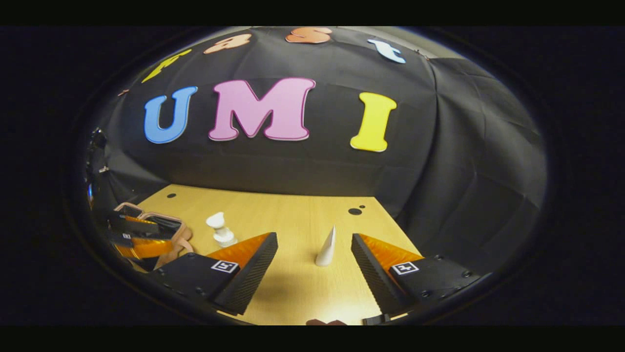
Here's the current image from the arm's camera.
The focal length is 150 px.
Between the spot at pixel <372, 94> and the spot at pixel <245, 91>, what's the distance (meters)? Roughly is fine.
About 0.49 meters apart.

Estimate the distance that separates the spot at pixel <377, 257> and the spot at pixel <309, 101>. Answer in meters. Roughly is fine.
Best guess: 0.54 meters.

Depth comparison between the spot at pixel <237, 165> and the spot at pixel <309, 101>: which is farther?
The spot at pixel <237, 165> is further away.

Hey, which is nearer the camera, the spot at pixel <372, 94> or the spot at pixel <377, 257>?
Should be the spot at pixel <377, 257>.

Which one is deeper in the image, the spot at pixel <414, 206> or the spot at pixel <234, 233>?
The spot at pixel <414, 206> is the farther one.

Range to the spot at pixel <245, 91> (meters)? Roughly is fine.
It's about 0.38 meters away.

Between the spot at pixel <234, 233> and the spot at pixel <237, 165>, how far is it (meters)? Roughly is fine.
Somewhere around 0.32 meters.

